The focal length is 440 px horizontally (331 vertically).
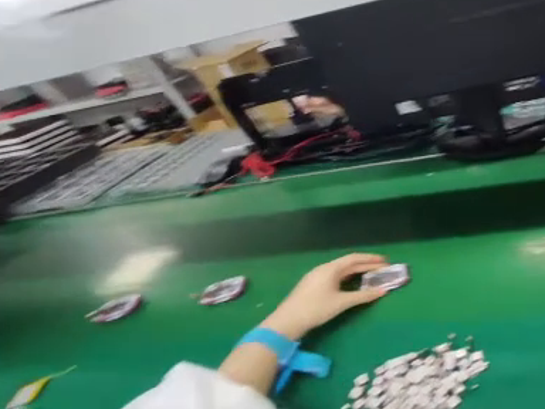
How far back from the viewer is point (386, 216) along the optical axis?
62.4 centimetres

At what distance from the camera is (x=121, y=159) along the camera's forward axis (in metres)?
1.313

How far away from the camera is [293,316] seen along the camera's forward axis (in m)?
0.446

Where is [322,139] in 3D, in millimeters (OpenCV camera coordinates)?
(86, -156, 818)

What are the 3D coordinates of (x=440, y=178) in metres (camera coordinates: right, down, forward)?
(0.236, -0.045, 0.612)

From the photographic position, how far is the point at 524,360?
334 millimetres

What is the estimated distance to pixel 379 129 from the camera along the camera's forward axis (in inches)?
29.64

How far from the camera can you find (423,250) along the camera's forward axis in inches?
21.53

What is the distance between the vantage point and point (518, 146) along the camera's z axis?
1.969 ft

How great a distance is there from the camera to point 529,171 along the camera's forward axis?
53.4 centimetres

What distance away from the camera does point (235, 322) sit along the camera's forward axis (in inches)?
24.11
